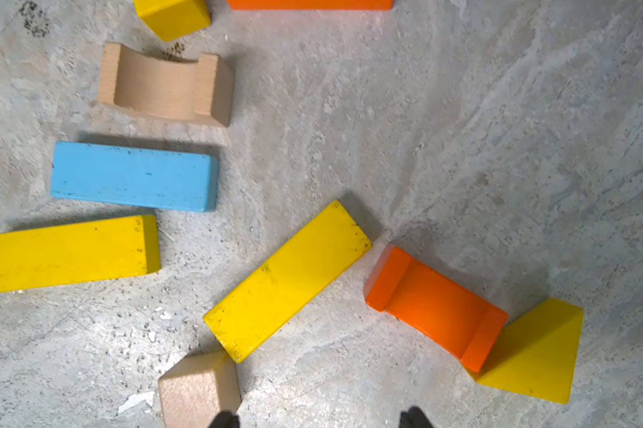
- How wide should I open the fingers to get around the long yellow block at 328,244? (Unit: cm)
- 2.9 cm
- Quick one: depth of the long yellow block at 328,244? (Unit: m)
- 0.199 m
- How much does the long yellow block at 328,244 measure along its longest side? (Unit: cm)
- 9.0 cm
